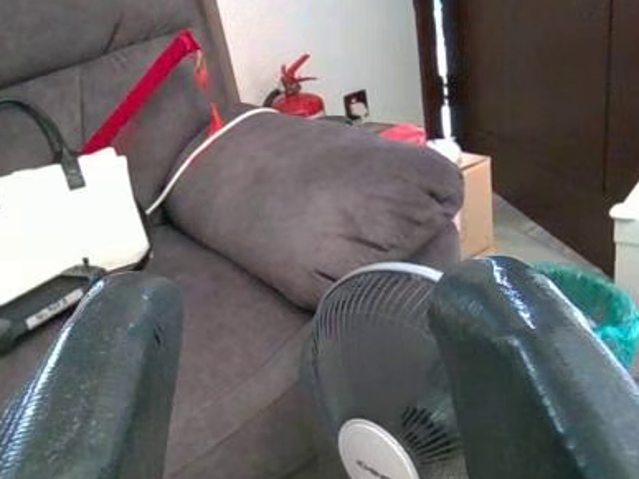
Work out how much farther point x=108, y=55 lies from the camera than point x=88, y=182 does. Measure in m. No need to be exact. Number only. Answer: 0.17
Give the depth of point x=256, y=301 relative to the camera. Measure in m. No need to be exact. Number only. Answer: 0.86
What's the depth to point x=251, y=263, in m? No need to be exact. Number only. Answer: 0.90
